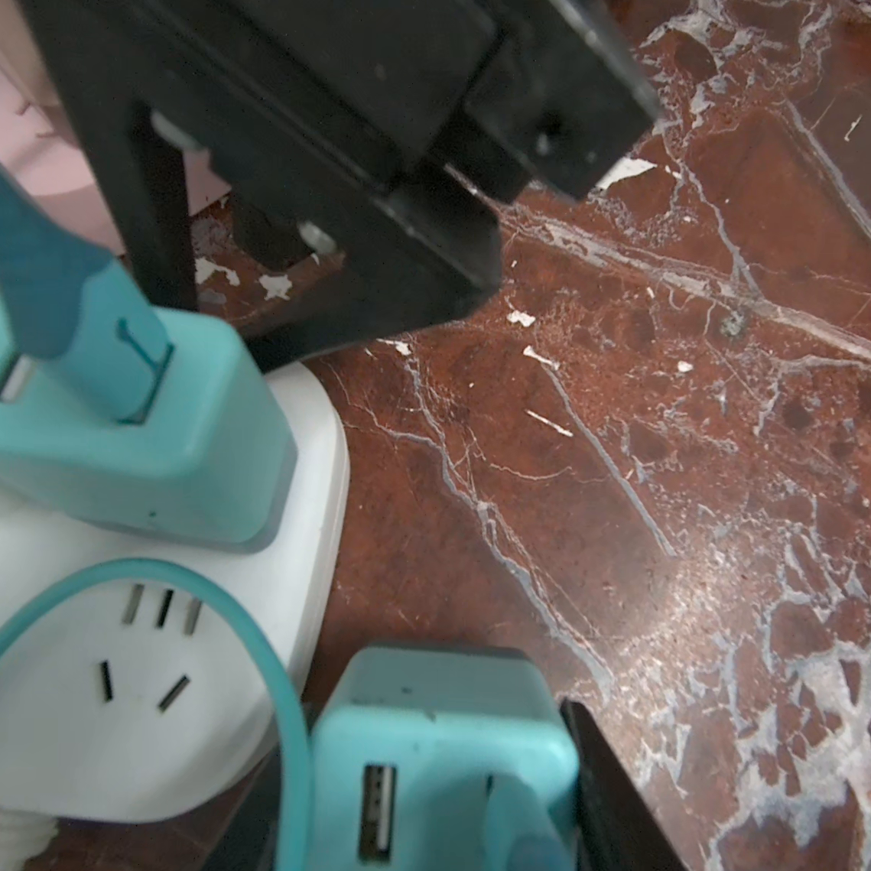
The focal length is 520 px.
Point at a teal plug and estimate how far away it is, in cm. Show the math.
Location: (442, 740)
Opposite edges: (315, 772), (575, 780)
Size in pixels = √((575 - 315)² + (780 - 772)²) = 260 px
Actual size ≈ 3.8 cm
Depth = focal length × actual size / size in pixels = 520 × 3.8 / 260 = 7.6 cm
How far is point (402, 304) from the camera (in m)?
0.08
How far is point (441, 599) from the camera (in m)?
0.14
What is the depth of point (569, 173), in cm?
6.0
